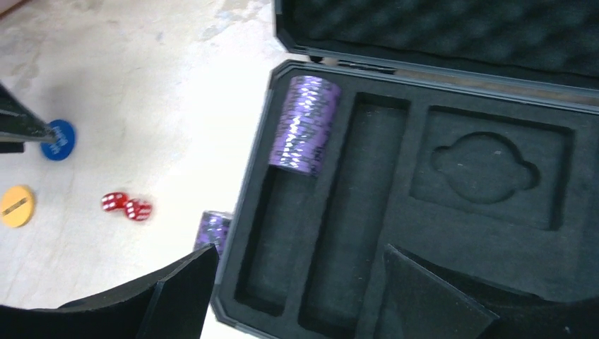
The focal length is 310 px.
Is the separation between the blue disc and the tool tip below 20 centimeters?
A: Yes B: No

B: No

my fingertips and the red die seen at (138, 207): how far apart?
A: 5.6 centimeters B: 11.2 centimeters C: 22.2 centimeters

C: 22.2 centimeters

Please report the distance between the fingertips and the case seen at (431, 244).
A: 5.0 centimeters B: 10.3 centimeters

B: 10.3 centimeters

